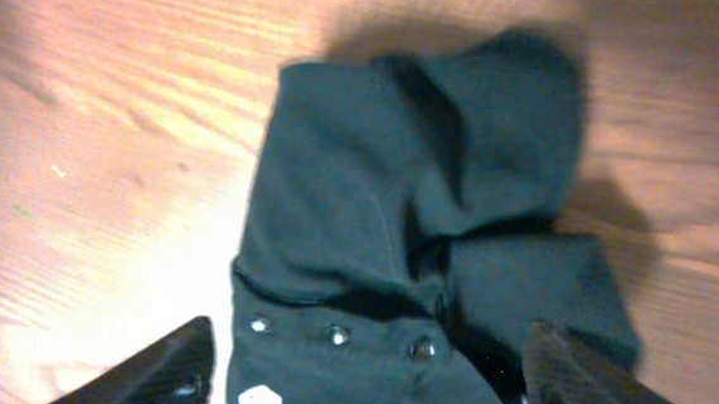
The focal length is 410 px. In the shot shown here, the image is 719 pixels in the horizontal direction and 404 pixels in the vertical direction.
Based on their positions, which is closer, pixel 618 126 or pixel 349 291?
pixel 349 291

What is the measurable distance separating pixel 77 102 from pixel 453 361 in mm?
313

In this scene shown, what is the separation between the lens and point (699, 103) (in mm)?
204

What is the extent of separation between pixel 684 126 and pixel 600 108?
0.042 m

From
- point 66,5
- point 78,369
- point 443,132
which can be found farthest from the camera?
point 78,369

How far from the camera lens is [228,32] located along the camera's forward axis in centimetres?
26.5

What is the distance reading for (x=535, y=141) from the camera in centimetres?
20.0

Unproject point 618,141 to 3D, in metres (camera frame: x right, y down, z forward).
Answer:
(0.140, -0.033, 0.216)

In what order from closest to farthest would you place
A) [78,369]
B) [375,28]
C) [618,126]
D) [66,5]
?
1. [618,126]
2. [375,28]
3. [66,5]
4. [78,369]

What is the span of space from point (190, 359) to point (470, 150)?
154mm

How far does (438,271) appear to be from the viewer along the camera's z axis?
0.637 ft

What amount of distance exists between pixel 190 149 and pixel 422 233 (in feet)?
0.585

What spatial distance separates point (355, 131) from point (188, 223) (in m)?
0.168

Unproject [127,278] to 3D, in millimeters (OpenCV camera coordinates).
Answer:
(-175, 58, 313)

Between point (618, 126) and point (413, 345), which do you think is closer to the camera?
point (413, 345)

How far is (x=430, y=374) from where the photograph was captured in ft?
0.662

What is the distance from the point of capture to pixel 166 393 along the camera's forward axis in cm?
7.6

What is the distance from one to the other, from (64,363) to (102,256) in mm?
106

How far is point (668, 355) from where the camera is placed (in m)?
0.223

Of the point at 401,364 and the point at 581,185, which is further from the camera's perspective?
the point at 581,185

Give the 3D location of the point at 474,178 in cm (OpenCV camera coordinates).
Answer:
(5.6, -1.2, 19.7)

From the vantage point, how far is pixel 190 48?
0.274m

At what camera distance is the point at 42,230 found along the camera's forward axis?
0.328 metres
